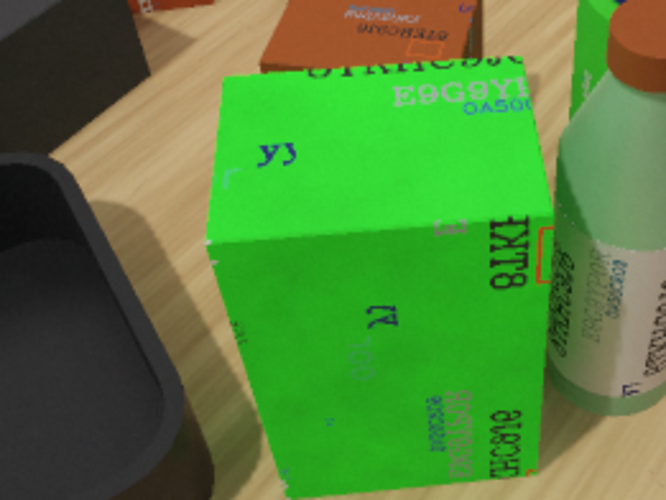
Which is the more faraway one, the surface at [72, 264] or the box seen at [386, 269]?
The surface at [72, 264].
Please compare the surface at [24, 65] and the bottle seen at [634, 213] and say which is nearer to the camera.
The bottle seen at [634, 213].
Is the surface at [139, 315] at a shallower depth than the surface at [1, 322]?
Yep.
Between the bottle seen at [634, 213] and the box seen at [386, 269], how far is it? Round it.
8 centimeters.
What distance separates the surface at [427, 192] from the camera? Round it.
28 centimeters.
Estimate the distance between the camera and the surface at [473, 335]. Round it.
31 centimeters.
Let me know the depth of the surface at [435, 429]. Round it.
36 centimeters.
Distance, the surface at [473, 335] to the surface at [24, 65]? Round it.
28 centimeters.
